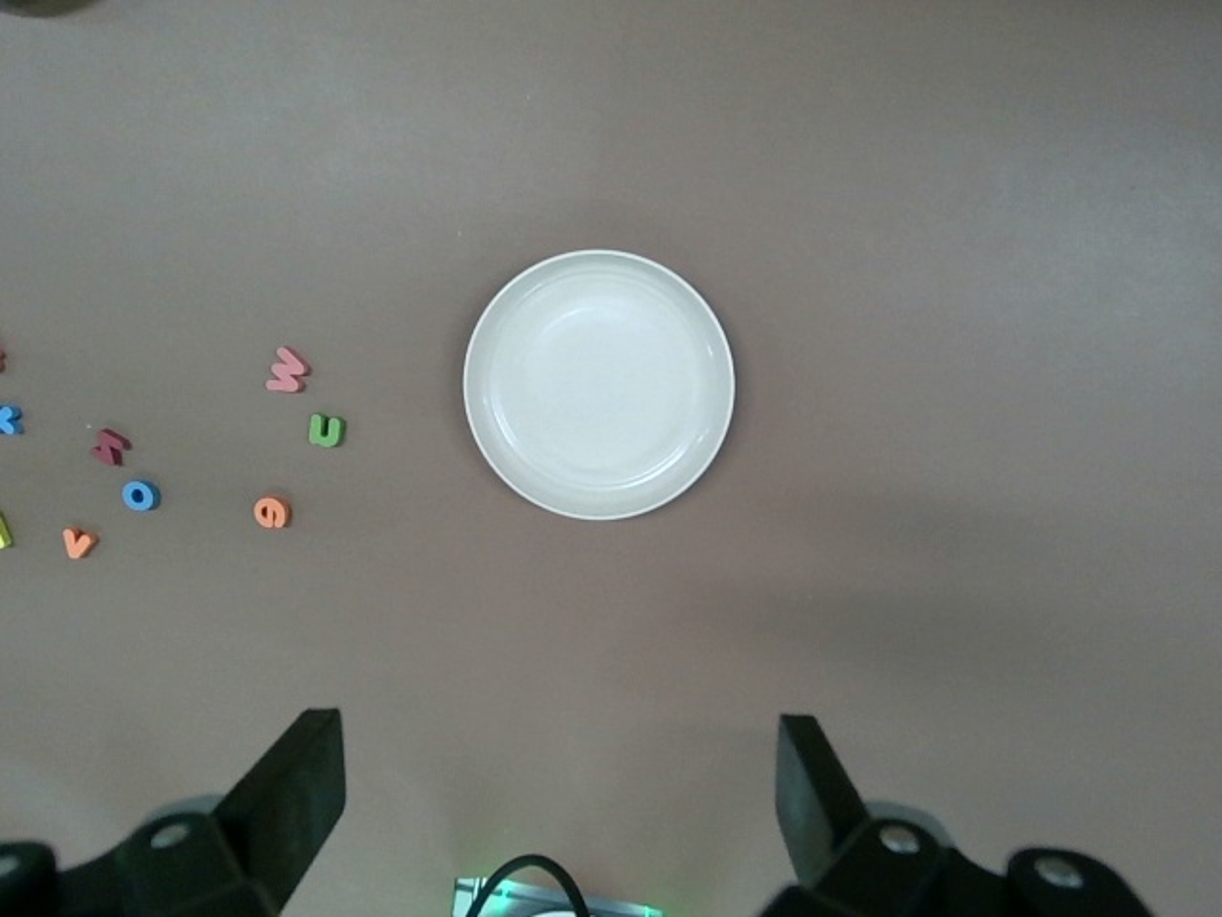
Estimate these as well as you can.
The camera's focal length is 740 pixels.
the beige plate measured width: 20.0 cm
